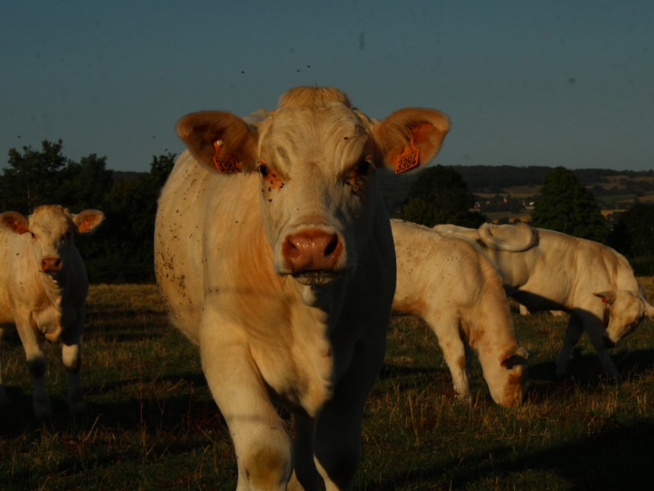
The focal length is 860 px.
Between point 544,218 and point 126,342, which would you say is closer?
point 126,342

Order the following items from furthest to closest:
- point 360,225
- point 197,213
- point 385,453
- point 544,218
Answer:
1. point 544,218
2. point 385,453
3. point 197,213
4. point 360,225

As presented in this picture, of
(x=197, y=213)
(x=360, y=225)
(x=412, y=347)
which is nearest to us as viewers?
(x=360, y=225)

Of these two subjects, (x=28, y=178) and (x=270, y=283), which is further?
(x=28, y=178)

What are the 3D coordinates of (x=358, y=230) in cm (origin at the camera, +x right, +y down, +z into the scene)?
(14, -7, 386)

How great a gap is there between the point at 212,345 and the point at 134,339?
33.5ft

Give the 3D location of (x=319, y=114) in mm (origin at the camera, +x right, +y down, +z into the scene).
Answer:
(-33, -592, 3885)

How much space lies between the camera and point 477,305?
32.8 ft

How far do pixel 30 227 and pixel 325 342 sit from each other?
20.3 ft

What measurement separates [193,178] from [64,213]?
4.28 meters

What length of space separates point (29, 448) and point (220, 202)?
288 cm

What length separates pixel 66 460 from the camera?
605 centimetres

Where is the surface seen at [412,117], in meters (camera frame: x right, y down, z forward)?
(0.40, -0.60, 4.06)

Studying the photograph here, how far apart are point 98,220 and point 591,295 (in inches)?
285

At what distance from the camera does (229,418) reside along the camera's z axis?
3959 mm

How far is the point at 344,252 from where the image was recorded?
329cm

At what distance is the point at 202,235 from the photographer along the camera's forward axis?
506 centimetres

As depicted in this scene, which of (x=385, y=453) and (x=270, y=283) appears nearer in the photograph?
(x=270, y=283)

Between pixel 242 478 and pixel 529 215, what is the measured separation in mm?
75626

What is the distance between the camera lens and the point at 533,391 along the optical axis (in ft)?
30.7

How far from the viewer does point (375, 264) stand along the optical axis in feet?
14.2

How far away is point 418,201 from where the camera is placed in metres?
67.2

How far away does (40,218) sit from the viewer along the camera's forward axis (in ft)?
30.5
